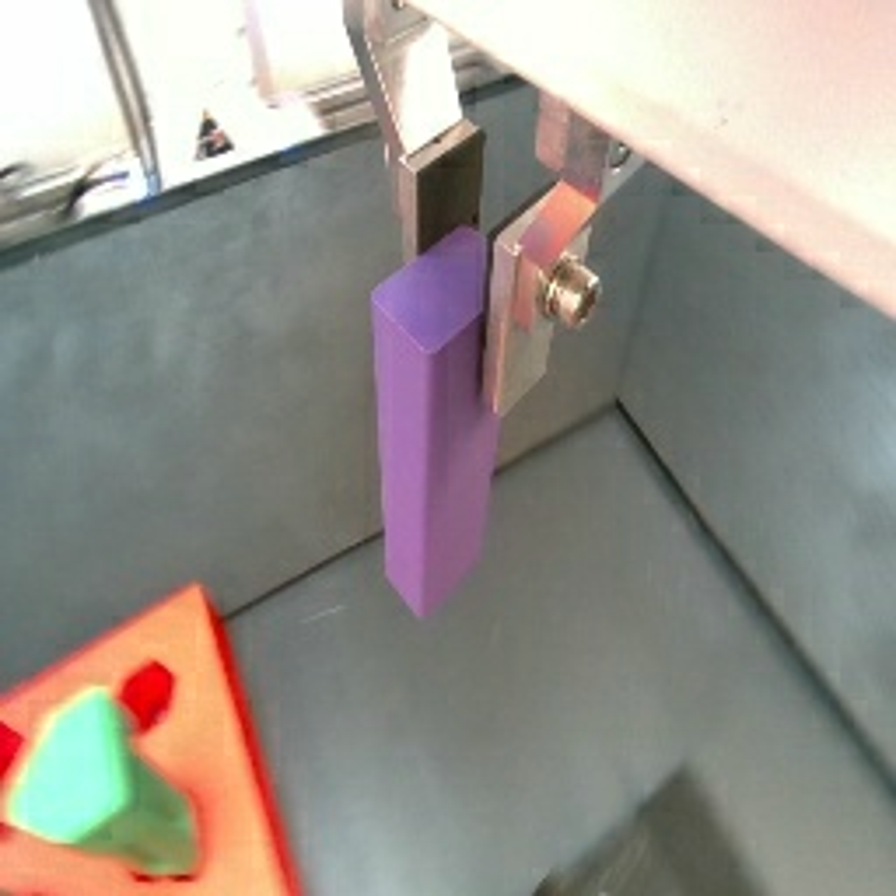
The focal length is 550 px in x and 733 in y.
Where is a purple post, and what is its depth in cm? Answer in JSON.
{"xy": [435, 432], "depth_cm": 14.5}
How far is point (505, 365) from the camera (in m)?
0.135
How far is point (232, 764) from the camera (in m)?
0.299
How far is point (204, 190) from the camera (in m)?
0.369
